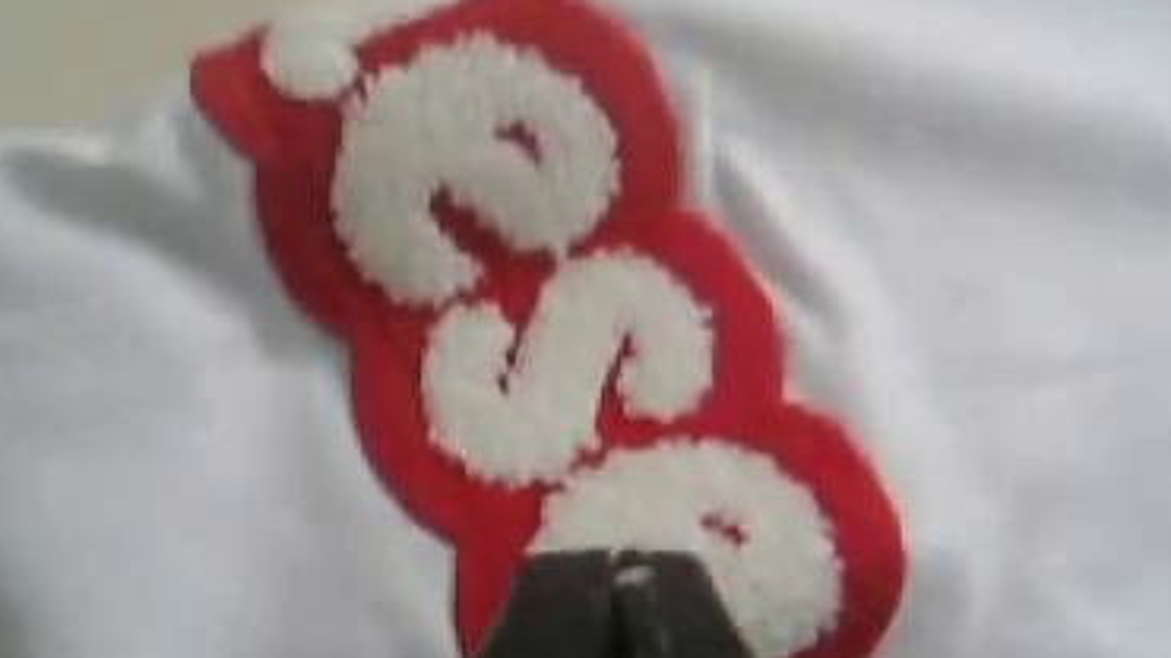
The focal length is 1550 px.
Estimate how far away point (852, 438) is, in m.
0.250
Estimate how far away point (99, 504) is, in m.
0.235
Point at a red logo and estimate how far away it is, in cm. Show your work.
Location: (558, 336)
Endpoints: (368, 448), (745, 261)
Apparent size = √((745 - 368)² + (448 - 261)²) = 421 px
True size ≈ 6.9 cm
Distance from the camera = focal length × true size / apparent size = 1550 × 6.9 / 421 = 25.4 cm
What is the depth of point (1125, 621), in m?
0.253
